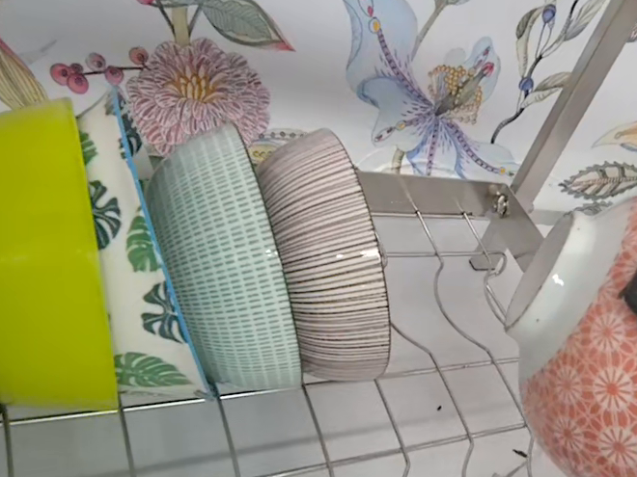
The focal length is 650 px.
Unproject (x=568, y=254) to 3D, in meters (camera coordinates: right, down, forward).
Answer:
(0.082, 0.004, 0.201)

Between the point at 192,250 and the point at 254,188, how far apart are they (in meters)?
0.031

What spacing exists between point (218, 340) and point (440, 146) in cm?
34.0

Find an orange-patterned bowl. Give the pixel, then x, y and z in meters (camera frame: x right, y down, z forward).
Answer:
(595, 388), at (0.083, 0.042, 0.180)

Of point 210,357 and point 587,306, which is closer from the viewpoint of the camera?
point 587,306

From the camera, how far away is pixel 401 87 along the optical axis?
1.669 ft

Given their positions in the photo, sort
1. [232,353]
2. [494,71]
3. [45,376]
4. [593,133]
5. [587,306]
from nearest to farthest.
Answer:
1. [587,306]
2. [45,376]
3. [232,353]
4. [494,71]
5. [593,133]

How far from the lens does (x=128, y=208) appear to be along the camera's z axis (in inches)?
9.26

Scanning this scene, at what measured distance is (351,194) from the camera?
272mm

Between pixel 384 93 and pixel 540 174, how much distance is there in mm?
141

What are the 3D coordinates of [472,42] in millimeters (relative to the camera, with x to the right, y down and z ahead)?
(119, -138, 496)

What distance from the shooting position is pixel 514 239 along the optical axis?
0.427 metres

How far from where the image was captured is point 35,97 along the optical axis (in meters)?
0.454

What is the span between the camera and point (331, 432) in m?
0.349

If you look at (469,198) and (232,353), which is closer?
(232,353)

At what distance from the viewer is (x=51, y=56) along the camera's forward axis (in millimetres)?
442

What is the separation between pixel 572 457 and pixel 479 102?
38.5 centimetres

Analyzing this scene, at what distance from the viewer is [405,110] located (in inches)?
20.53
